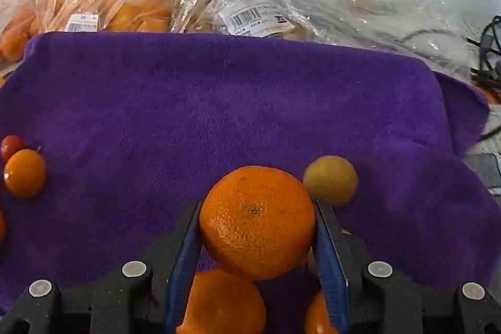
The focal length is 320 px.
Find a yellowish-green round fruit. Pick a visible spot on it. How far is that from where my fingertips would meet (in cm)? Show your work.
Where the fingertips would meet: pixel (259, 215), depth ≈ 12.9 cm
Yellowish-green round fruit: pixel (331, 180), depth ≈ 15.3 cm
Forward = object depth − fingertip depth = 15.3 − 12.9 = 2.4 cm
Right of the fingertips ≈ 3.5 cm
Down from the fingertips ≈ -1.0 cm
Total distance = √(forward² + right² + down²) = √(2.4² + 3.5² + (-1.0)²) = 4.4 cm
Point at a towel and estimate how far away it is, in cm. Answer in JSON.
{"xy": [230, 105], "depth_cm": 21.7}
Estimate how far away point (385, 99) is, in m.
0.20
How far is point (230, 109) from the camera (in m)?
0.21
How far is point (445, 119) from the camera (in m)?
0.16
